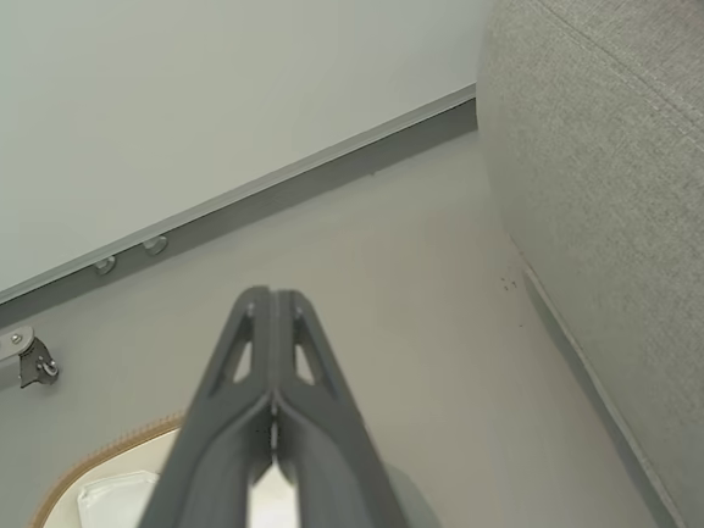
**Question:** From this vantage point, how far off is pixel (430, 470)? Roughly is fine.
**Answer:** 54 centimeters

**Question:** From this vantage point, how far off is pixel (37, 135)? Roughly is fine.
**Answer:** 68 centimeters

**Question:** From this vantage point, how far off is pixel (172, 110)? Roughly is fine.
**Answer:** 70 centimeters

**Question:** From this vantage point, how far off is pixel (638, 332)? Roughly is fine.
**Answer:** 31 centimeters

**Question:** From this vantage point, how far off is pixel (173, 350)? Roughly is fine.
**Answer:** 74 centimeters

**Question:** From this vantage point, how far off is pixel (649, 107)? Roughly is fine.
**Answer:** 28 centimeters

